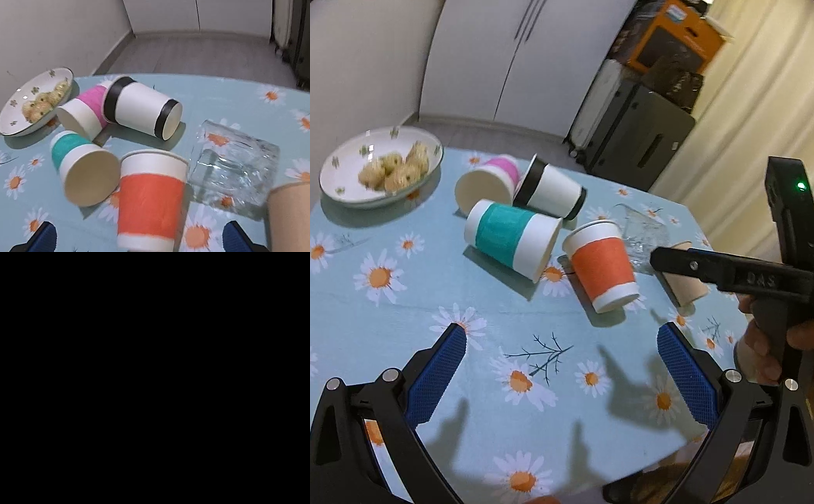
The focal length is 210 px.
Question: Of the point at (153,142) and the orange cup at (153,201), which has the smaller depth?
a. the point at (153,142)
b. the orange cup at (153,201)
Answer: b

Question: Of the teal cup at (82,171) and the black-banded white cup at (142,107), which has the smaller depth?
a. the black-banded white cup
b. the teal cup
Answer: b

Question: Of the tan cup at (297,220) and the snack plate at (36,102), which has the smaller depth?
a. the snack plate
b. the tan cup
Answer: b

Question: Of the point at (143,117) and the point at (0,63), which has the smaller depth?
a. the point at (0,63)
b. the point at (143,117)
Answer: b

